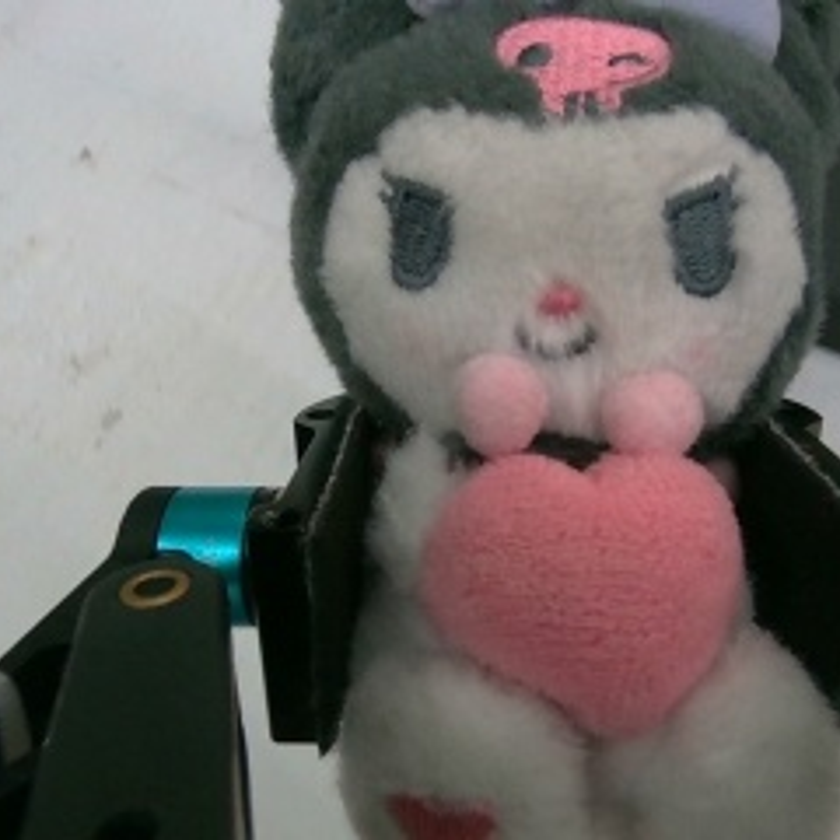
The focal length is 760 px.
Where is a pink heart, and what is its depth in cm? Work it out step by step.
Location: (586, 561)
Endpoints: (462, 486), (718, 644)
Span in the image = √((718 − 462)² + (644 − 486)²) = 301 px
Physical span ≈ 2.8 cm
Distance = focal length × physical span / span in the image = 760 × 2.8 / 301 = 7.1 cm
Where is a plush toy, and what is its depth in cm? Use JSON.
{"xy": [558, 155], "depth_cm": 7.2}
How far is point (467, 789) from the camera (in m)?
0.07
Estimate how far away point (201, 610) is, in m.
0.07
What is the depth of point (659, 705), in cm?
7.0
